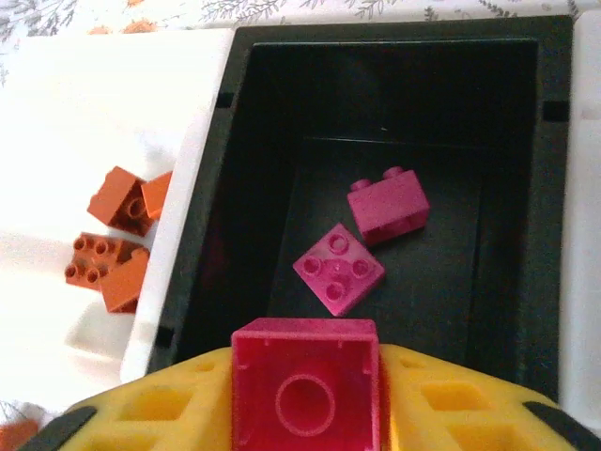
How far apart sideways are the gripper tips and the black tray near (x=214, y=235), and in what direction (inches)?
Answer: 1.3 in left.
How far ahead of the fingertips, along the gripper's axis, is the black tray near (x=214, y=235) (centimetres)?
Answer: Roughly 5.2 cm.
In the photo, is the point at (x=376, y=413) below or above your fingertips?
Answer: Below.
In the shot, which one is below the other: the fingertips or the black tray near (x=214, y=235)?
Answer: The fingertips.
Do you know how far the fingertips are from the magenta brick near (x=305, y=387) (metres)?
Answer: Roughly 0.013 m.
